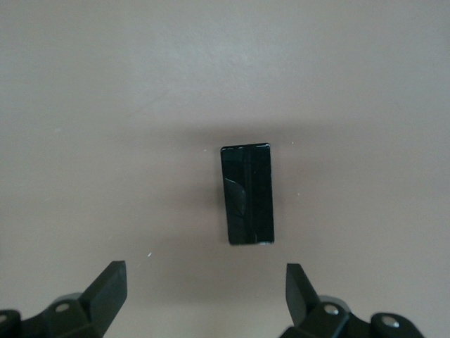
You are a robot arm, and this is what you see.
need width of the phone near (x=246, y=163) Best guess: 3in.
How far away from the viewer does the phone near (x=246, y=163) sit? That's 15in.
